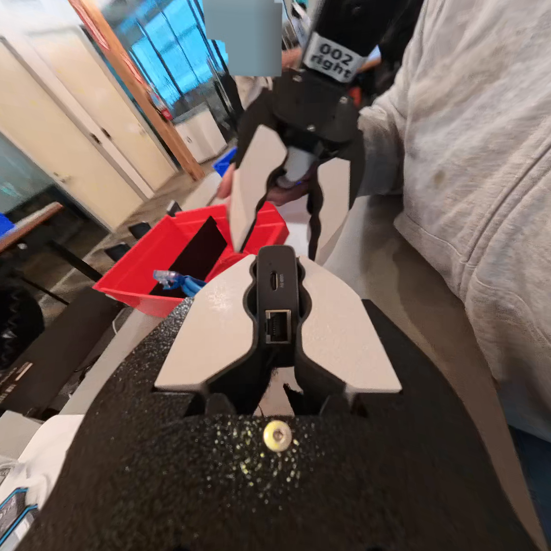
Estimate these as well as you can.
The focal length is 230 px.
[INFO] the point at <413, 207> vs the point at <353, 182> depth delta: 0.076 m
[INFO] camera-nearest of the point at <237, 355> and the point at <134, 81>: the point at <237, 355>
[INFO] the point at <445, 370> z distance from camera: 0.212 m
[INFO] closest to lens, the point at <339, 111> or the point at <361, 344>: the point at <361, 344>
[INFO] est. distance the point at <361, 344> to the point at <353, 182>: 0.145 m
[INFO] line length the point at <445, 370> to the point at <237, 355>: 0.228 m
